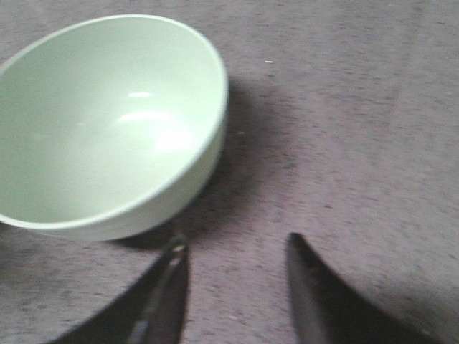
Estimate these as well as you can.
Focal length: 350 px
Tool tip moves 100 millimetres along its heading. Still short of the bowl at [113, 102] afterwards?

yes

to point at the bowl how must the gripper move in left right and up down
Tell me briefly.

Just 112 millimetres to the left and 8 millimetres up.

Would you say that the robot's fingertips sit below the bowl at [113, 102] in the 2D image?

Yes.

